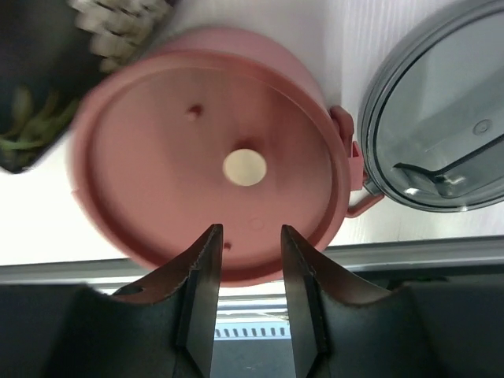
> Left or right: which way must the jaws travel to line up with the red lid at (x=193, y=139)? Use a full sentence.
The red lid at (x=193, y=139) lies to the gripper's left.
> Would a 0.17 m advance of the TCP along its approach vector fall short of the grey top lid at (x=431, y=117)? (Y/N)
N.
> Is the tool tip left of the grey top lid at (x=431, y=117)? (Y/N)
Y.
